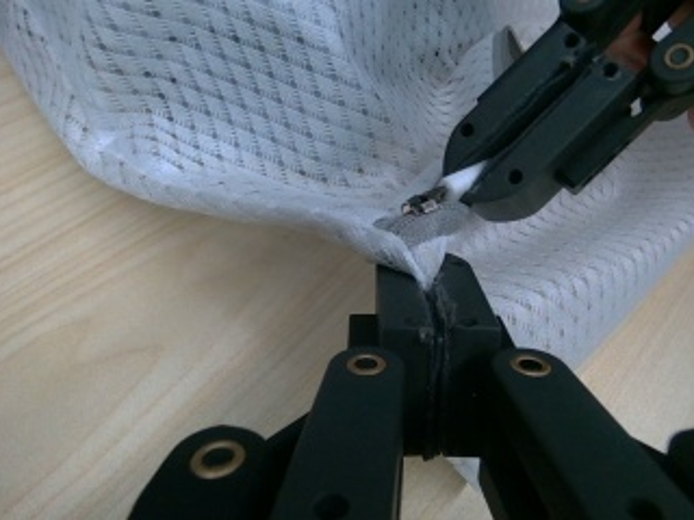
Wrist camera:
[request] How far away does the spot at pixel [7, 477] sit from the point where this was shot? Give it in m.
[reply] 0.123 m.
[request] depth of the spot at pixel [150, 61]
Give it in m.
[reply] 0.149 m.
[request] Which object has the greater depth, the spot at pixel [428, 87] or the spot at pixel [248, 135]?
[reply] The spot at pixel [428, 87].
